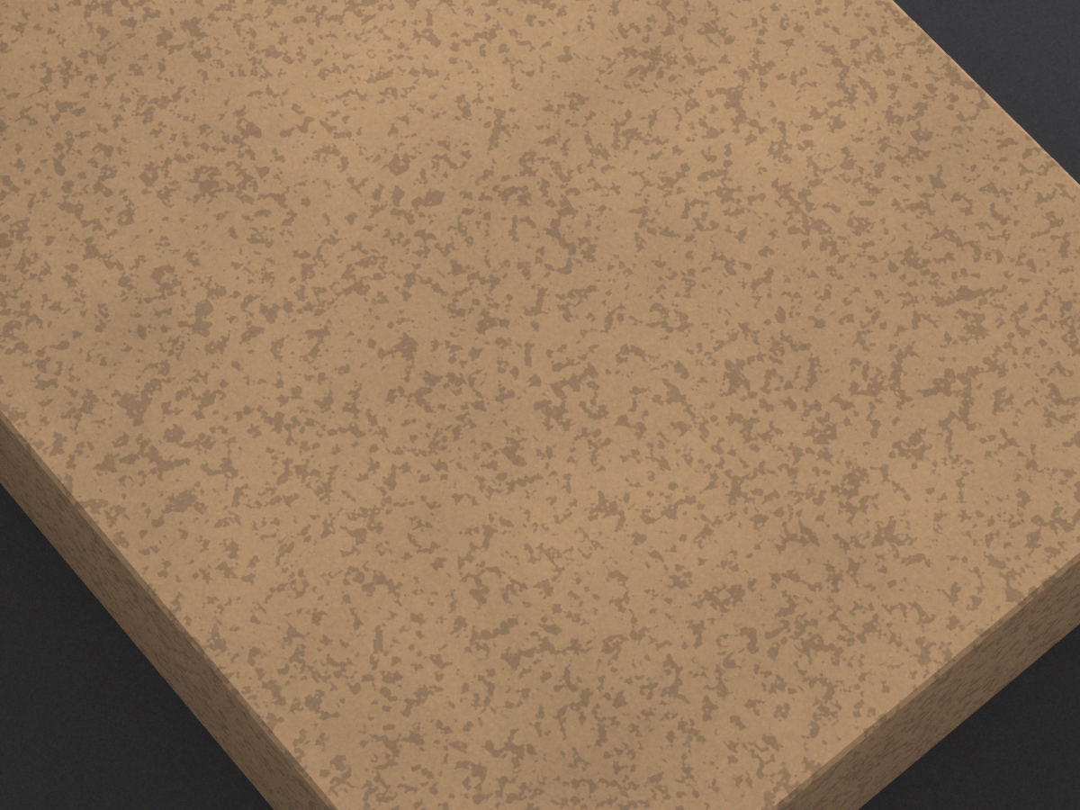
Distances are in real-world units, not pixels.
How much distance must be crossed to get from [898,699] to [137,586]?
0.403 feet

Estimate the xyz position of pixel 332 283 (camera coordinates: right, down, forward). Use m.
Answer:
(-0.034, -0.020, 0.547)

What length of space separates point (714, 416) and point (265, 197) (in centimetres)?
8.4

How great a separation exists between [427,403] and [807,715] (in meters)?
0.08

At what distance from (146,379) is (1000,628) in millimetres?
144

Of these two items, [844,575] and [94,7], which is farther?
[94,7]

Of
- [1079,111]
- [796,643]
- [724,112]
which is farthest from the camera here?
[1079,111]

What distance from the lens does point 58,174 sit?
21.83 inches

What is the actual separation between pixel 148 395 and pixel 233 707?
5.3 cm

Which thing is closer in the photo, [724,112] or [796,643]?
[796,643]

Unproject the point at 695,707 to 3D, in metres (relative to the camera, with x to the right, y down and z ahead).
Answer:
(0.024, 0.048, 0.518)

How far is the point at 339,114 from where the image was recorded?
1.835 ft

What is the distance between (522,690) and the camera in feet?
1.70

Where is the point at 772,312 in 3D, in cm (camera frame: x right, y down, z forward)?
(3.8, -1.5, 54.5)

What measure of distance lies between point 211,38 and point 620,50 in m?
0.07

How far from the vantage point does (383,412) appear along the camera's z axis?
0.54 m

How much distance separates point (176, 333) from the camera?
0.54m

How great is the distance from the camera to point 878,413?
0.54 m

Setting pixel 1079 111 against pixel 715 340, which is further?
pixel 1079 111

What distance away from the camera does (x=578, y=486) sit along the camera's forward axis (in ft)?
1.75

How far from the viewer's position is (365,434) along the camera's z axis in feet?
1.76

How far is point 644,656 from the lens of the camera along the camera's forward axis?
0.52m

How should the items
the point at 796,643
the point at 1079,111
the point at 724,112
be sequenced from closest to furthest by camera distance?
the point at 796,643
the point at 724,112
the point at 1079,111
